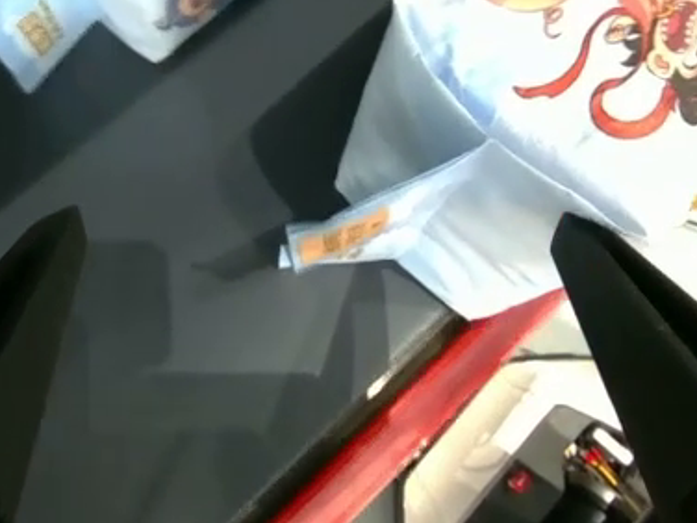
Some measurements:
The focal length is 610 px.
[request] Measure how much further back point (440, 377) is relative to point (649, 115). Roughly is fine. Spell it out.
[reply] one hundred one millimetres
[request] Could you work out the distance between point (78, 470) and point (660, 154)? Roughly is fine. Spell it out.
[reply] one hundred eighty-nine millimetres
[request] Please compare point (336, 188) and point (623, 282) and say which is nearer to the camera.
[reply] point (623, 282)
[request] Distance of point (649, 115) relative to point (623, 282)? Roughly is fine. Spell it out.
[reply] thirty-four millimetres
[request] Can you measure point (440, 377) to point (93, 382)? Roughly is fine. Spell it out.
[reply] one hundred twenty-one millimetres
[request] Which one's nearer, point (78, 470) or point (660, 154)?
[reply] point (660, 154)
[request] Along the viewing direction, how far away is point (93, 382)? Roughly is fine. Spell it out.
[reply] two hundred one millimetres
